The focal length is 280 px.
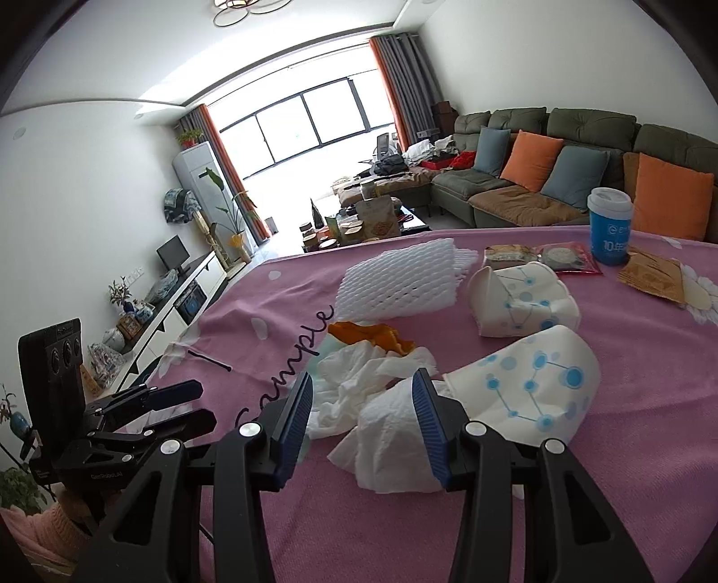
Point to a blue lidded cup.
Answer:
[609, 225]

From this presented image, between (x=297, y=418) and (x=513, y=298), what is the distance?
0.522 feet

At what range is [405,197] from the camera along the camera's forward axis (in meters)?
2.109

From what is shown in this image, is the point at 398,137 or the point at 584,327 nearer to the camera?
the point at 584,327

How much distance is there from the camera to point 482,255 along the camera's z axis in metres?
0.267

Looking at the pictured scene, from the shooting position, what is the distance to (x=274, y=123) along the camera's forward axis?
3.680 meters

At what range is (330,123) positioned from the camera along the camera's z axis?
149.64 inches

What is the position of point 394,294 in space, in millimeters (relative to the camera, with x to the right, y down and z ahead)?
(25, -12, 209)

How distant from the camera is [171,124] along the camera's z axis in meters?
2.361

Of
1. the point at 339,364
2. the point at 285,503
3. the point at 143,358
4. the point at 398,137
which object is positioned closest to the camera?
the point at 285,503

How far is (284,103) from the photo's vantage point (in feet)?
11.410

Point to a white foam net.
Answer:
(404, 277)

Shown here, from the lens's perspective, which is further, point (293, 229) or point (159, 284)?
point (293, 229)

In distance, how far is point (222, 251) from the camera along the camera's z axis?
2902 mm

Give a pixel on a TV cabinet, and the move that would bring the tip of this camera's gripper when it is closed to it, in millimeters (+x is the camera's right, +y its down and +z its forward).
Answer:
(178, 296), offset (-1488, -151, 1757)

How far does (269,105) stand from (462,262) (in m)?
4.955

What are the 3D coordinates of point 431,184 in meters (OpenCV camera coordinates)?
(0.561, -1.021, 2.029)

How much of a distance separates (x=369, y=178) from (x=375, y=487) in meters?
2.859

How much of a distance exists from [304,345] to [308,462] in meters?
0.118

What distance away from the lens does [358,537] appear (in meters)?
0.112
